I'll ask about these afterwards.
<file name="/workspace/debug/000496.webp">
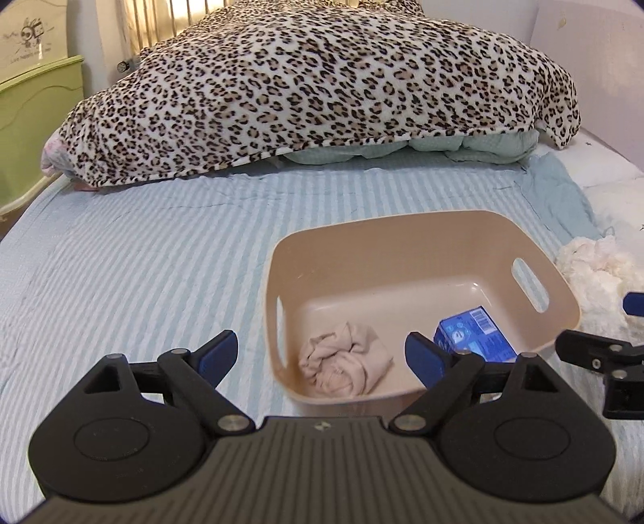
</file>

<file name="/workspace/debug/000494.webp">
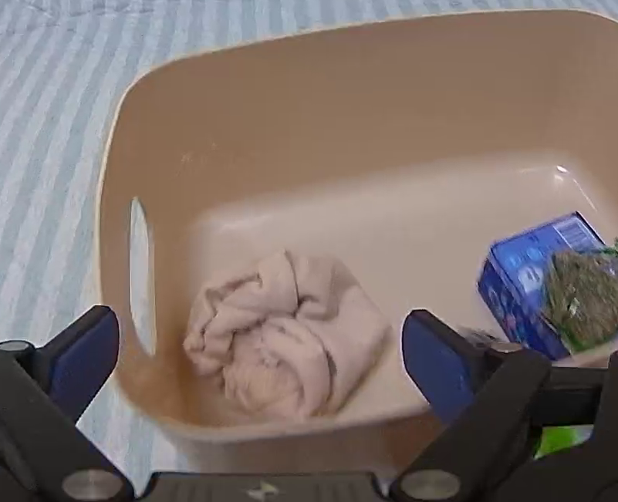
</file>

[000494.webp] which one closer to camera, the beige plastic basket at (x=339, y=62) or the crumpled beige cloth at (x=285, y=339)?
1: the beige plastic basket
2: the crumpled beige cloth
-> 2
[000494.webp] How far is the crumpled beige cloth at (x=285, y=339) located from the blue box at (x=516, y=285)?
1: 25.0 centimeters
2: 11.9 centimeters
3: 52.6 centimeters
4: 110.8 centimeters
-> 2
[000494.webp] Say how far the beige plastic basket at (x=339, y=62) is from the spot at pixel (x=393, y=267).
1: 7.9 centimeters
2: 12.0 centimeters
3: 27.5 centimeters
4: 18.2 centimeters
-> 2
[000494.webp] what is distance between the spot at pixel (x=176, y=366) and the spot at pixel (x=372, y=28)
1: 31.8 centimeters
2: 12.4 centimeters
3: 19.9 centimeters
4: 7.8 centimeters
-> 3
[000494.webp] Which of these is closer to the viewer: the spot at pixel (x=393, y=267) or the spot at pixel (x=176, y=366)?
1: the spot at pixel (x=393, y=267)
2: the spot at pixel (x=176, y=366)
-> 2
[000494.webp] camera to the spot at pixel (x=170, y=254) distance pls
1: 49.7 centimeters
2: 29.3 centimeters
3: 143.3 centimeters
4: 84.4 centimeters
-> 2
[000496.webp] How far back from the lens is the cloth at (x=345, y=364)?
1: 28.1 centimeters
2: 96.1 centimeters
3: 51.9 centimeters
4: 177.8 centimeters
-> 1
